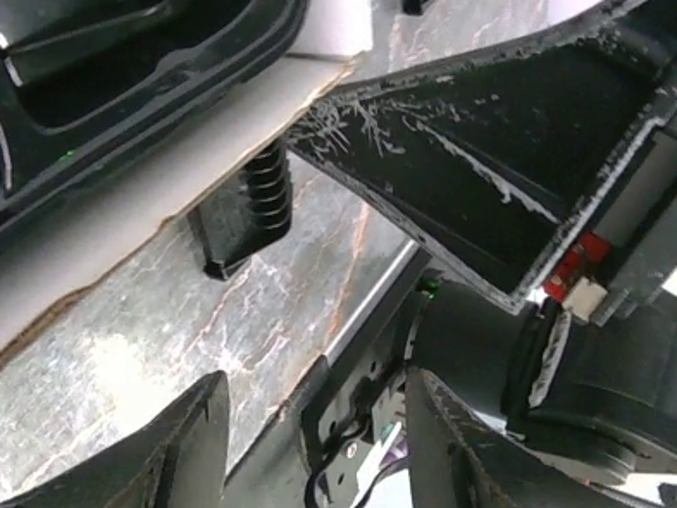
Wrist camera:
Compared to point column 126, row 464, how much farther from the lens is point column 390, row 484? Point column 390, row 484 sits 13.0 inches further back.
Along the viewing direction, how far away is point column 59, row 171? That's 3.4 inches.
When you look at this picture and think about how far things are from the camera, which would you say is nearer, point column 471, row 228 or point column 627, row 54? Point column 627, row 54 is closest.
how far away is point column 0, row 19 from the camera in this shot It's roughly 3.4 inches from the lens.
